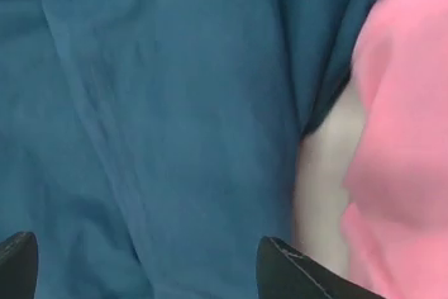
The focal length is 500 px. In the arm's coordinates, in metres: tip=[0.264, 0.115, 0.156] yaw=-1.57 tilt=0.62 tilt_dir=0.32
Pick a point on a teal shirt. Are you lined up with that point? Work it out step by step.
Teal shirt: at (133, 107)
Where the gripper would land, going straight down: (201, 150)
Error right in the image ≈ -0.041 m
Error up in the image ≈ 0.021 m
Image right, in the arm's axes = (cos(yaw), sin(yaw)) = (cos(-1.57), sin(-1.57)) = (0.001, -1.000)
Image up, in the arm's axes = (-sin(yaw), cos(yaw)) = (1.000, 0.001)
Move = error right · image right + error up · image up = -0.041 · (0.001, -1.000) + 0.021 · (1.000, 0.001) = (0.021, 0.041) m
Target = tip + move = (0.264, 0.115) + (0.021, 0.041) = (0.285, 0.156) m
Length of the move = √(0.021² + 0.041²) = 0.046 m
Lined up (within 0.02 m)? 0.046 ≥ 0.02, so no
